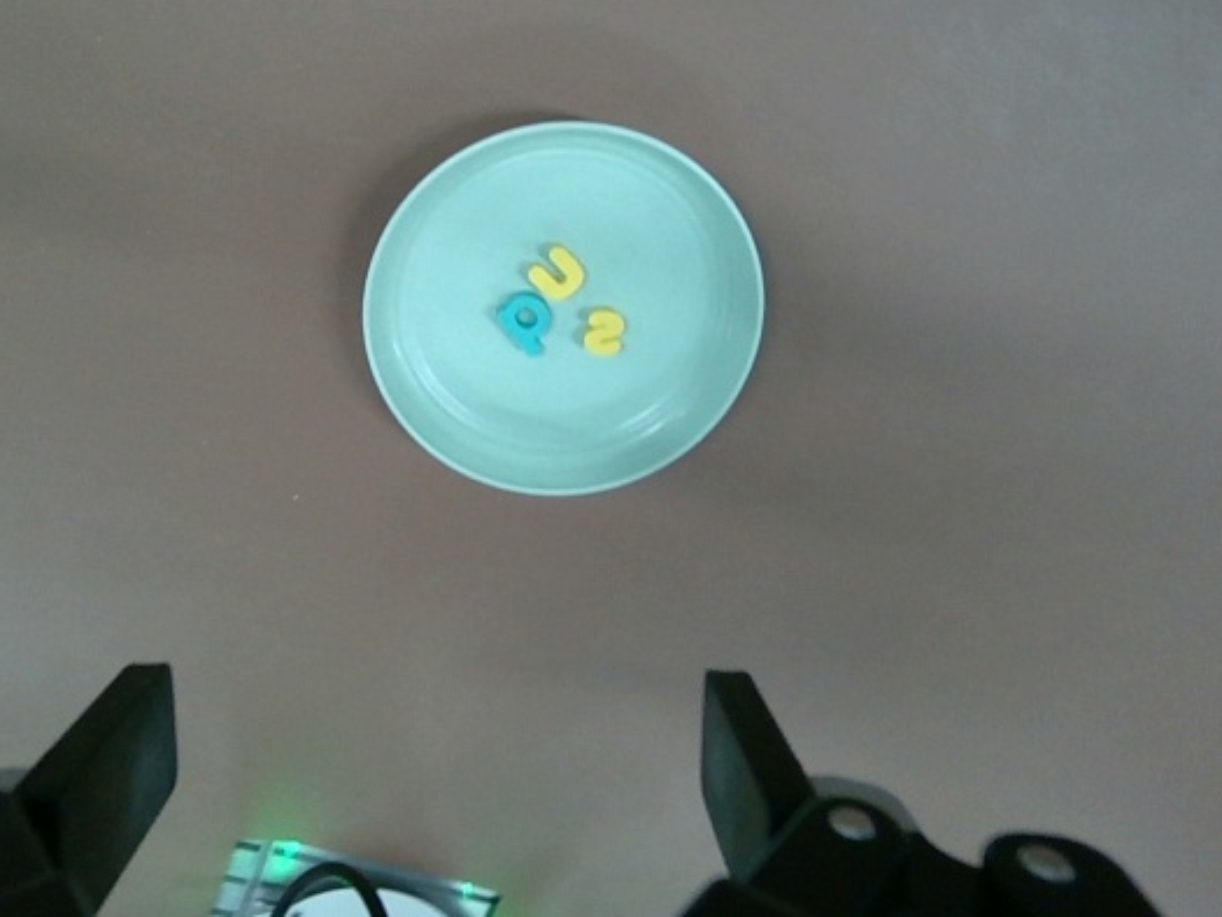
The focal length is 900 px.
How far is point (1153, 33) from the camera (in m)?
0.417
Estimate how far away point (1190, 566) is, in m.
0.547
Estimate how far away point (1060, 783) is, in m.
0.622
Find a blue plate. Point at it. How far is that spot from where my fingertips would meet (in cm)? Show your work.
Where the fingertips would meet: pixel (446, 690), depth: about 16.4 cm
Blue plate: pixel (543, 382), depth: about 48.0 cm
Forward = object depth - fingertip depth = 48.0 - 16.4 = 31.6 cm
Right of the fingertips: about 3.1 cm
Down from the fingertips: about -4.9 cm
Total distance = sqrt(forward^2 + right^2 + down^2) = sqrt(31.6^2 + 3.1^2 + (-4.9)^2) = 32.1 cm
